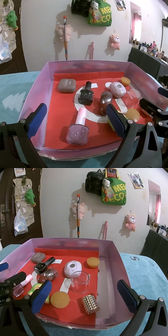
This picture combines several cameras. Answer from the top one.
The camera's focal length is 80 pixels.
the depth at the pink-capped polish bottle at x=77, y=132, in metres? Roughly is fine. 0.11 m, roughly.
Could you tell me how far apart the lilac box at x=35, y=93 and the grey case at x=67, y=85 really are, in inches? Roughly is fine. It comes to 4 in.
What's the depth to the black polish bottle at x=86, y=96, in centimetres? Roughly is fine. 18 cm, roughly.
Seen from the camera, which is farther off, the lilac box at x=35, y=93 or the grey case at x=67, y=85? The grey case is further away.
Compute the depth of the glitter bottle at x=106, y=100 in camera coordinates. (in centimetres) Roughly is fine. The depth is 17 cm.
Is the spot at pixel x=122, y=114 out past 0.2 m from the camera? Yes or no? No.
